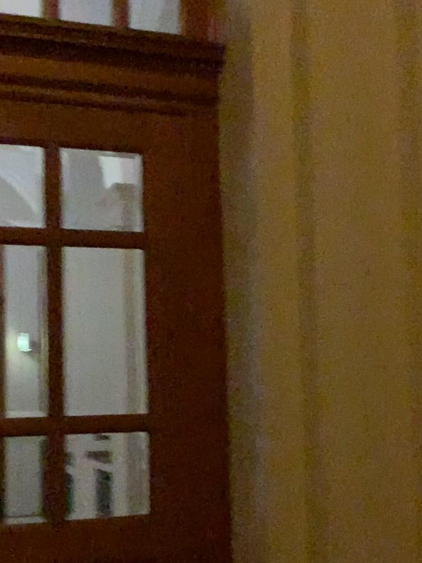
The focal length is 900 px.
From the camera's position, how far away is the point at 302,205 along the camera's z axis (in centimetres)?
319

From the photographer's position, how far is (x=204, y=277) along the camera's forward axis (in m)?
3.43

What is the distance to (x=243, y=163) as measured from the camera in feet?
10.9

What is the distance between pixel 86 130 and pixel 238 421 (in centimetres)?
123

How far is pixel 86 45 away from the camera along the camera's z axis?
338cm

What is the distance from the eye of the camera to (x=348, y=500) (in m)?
3.01

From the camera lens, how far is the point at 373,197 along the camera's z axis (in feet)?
10.3

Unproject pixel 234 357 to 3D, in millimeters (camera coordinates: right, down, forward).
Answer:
(88, 284, 3330)

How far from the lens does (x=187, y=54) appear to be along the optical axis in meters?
3.49

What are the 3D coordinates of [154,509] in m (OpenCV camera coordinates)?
(-0.21, 0.85, 3.32)

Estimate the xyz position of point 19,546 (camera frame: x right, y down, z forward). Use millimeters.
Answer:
(-676, 940, 3144)

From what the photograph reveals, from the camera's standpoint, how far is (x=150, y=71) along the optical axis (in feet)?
11.3

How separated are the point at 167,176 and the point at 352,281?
0.86 metres

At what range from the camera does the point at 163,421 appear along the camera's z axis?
3.35m
